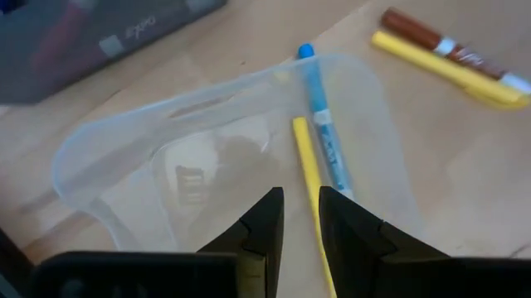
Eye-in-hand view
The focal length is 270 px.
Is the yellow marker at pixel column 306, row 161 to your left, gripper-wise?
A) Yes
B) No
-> B) No
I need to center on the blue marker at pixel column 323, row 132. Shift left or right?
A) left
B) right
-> B) right
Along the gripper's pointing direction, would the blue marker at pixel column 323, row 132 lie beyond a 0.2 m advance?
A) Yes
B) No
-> B) No
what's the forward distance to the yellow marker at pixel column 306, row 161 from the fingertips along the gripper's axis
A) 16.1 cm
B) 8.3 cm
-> B) 8.3 cm
